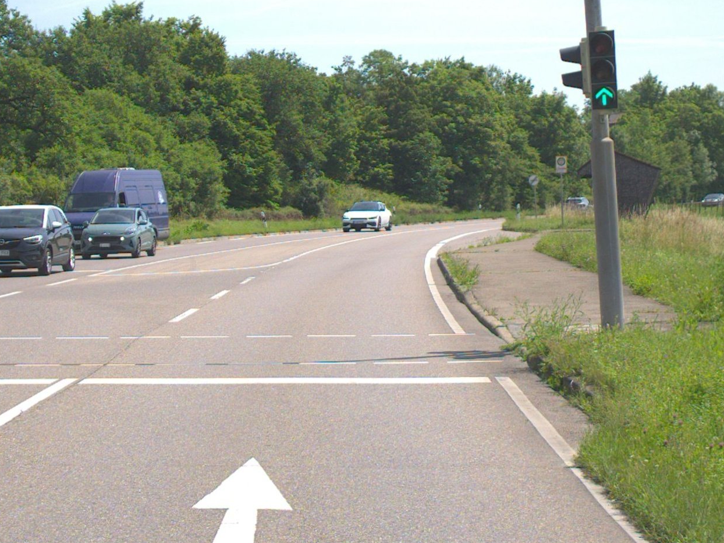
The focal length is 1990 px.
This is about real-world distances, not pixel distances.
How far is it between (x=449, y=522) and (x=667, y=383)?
12.6 ft

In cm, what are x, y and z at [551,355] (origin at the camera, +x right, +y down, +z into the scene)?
(170, 74, 1796)

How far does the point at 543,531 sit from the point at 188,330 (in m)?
14.6

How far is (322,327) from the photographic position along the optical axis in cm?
2425

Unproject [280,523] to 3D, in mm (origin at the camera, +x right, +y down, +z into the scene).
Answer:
(-394, 1204, 9612)

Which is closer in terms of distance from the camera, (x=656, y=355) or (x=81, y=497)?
(x=81, y=497)

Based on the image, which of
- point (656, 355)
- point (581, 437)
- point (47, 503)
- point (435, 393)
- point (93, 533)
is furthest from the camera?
point (435, 393)

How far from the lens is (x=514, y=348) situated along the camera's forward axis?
20.5m

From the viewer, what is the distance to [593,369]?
51.7ft

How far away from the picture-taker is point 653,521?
9523 mm

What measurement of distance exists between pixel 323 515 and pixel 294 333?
44.0 feet

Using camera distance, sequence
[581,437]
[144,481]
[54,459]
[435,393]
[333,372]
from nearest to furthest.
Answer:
[144,481]
[54,459]
[581,437]
[435,393]
[333,372]

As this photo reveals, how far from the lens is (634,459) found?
10794mm

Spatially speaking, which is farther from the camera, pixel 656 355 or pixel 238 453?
pixel 656 355

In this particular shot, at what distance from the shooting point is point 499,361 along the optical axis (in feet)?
62.1

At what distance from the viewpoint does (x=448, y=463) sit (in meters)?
11.8

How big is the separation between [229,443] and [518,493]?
2.62m

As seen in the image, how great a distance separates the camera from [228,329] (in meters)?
23.8

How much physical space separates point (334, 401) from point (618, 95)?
667 cm

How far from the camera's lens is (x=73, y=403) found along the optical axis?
49.2 ft

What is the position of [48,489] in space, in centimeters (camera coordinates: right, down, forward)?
(-167, 115, 1059)

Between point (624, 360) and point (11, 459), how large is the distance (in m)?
5.02

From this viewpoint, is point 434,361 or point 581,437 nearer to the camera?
point 581,437
